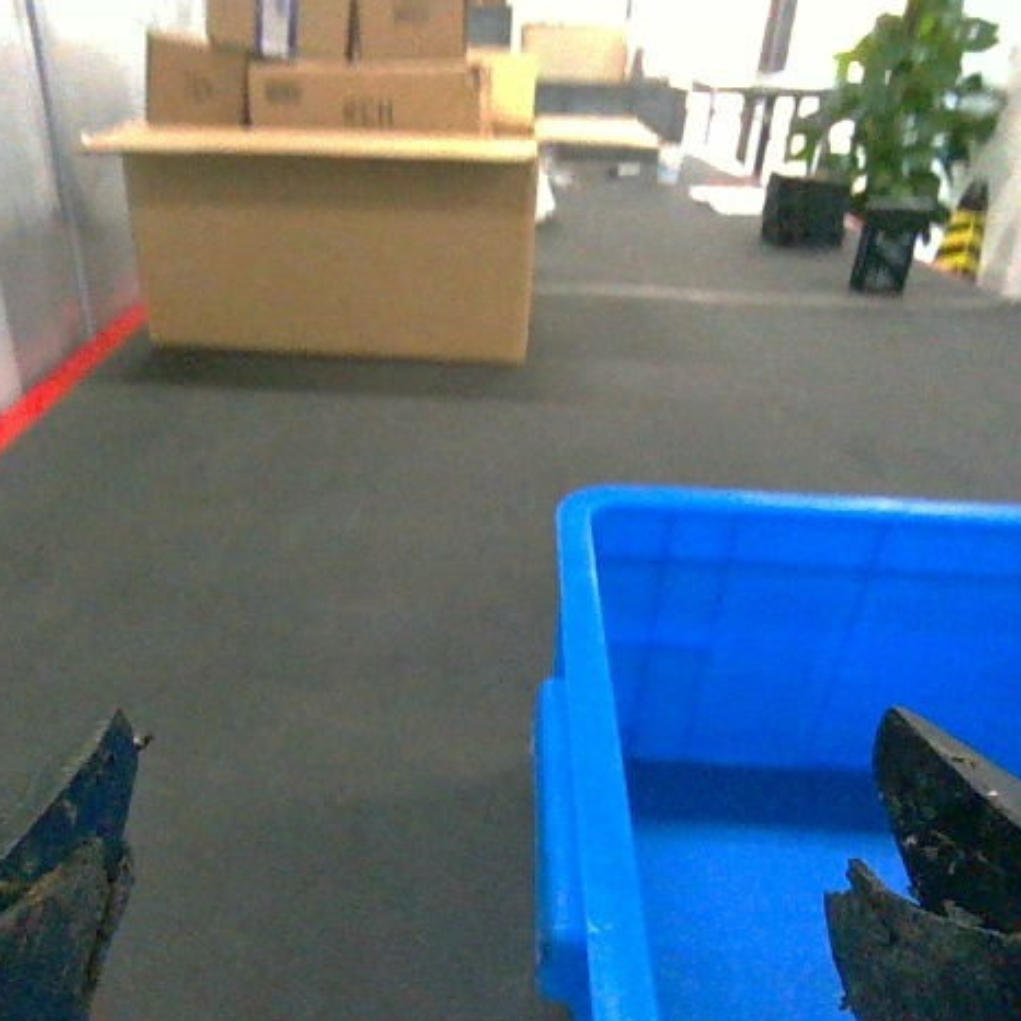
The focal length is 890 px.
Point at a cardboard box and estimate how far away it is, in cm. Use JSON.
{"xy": [196, 82], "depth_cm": 98.5}
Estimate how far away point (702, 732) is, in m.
0.454
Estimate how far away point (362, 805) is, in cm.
45.9
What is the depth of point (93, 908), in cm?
8.7
